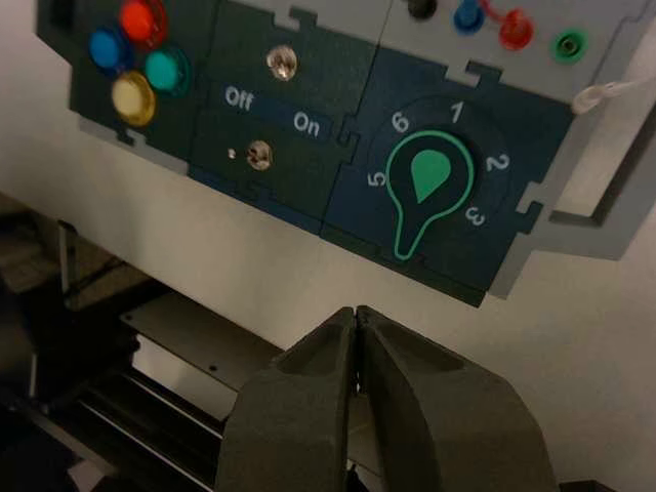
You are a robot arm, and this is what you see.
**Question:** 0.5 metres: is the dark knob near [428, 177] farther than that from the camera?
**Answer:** No

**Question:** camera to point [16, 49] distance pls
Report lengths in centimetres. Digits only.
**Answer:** 42.3

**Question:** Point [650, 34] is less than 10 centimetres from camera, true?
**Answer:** No

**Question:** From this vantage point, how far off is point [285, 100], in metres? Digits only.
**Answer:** 0.245

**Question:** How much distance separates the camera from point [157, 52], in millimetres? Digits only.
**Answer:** 259

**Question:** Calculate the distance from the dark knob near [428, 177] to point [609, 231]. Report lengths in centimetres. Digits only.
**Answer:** 8.7

